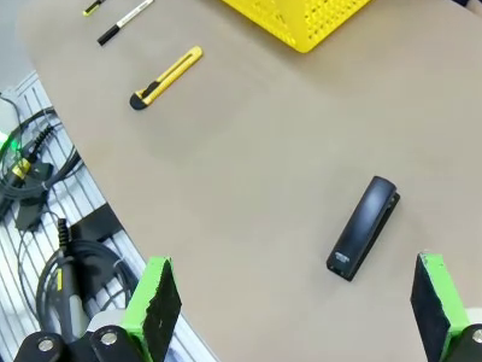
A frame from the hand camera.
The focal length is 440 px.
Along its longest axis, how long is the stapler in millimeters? 117 millimeters
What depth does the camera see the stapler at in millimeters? 460 millimeters
